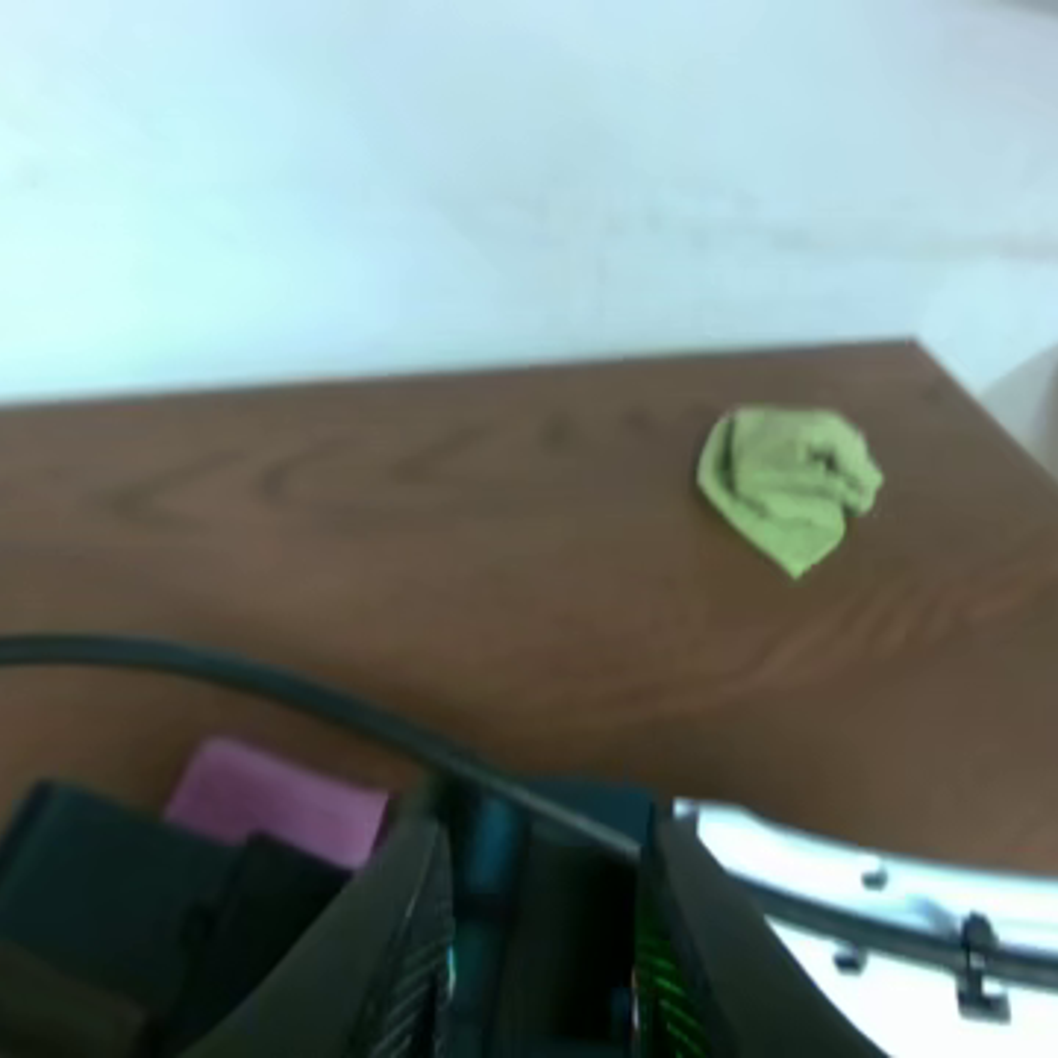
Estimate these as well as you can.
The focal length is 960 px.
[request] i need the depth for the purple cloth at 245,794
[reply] About 48.8 cm.
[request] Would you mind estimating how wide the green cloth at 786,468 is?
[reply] About 13.1 cm.
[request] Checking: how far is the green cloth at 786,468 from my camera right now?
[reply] About 76.4 cm.
